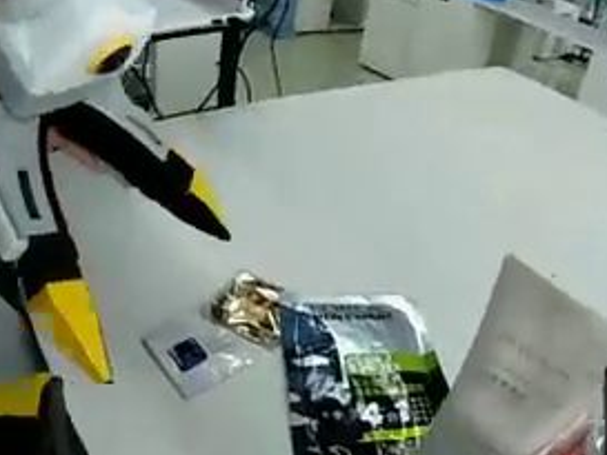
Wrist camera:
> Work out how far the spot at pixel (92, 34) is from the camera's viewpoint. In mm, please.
172 millimetres
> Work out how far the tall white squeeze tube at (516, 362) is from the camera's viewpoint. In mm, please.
152 millimetres
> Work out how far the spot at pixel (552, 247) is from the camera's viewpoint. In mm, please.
481 millimetres
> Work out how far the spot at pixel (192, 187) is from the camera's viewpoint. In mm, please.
282 millimetres
